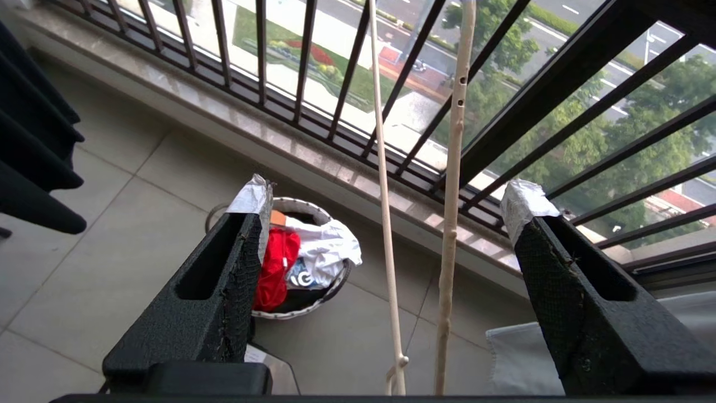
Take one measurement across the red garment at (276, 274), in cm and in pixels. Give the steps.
True size ≈ 21.7 cm
Endpoints: (268, 311), (286, 230)
Apparent size = √((286 − 268)² + (311 − 230)²) = 83 px
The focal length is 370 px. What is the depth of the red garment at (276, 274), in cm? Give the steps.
Depth = focal length × true size / apparent size = 370 × 21.7 / 83 = 96.7 cm
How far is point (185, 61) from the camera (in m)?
1.167
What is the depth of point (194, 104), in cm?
118.6
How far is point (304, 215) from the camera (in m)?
1.112
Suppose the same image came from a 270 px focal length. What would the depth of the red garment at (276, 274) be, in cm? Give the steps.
Depth = focal length × true size / apparent size = 270 × 21.7 / 83 = 70.6 cm
